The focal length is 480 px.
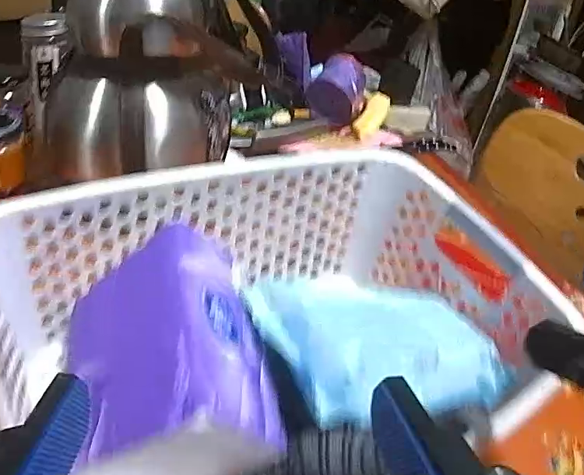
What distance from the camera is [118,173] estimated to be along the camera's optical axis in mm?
340

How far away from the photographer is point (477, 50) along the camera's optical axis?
2.922ft

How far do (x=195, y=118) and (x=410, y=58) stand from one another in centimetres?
63.8

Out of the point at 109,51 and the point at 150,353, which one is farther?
the point at 109,51

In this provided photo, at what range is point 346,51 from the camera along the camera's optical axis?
3.224 ft

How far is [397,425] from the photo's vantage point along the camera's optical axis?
0.338 feet

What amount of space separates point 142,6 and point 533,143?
2.207 feet

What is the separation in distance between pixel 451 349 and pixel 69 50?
354 millimetres

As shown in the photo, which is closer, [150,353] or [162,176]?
[150,353]

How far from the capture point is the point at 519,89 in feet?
6.47

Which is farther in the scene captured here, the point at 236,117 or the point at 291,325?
the point at 236,117

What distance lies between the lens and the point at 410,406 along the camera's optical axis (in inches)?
4.16

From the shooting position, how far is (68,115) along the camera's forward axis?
340 millimetres

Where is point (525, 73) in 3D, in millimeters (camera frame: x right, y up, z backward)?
(1096, 753, -1939)

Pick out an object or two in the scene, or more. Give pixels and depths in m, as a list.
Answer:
- purple tissue pack (173, 356): 0.189 m
- white perforated basket (165, 200): 0.275 m
- steel kettle (142, 75): 0.332 m
- light blue soft pack (367, 340): 0.216 m

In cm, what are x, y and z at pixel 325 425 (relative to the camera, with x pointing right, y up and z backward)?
(1.5, -7.9, -19.2)

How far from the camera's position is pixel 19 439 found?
81 mm

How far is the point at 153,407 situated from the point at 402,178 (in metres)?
0.24
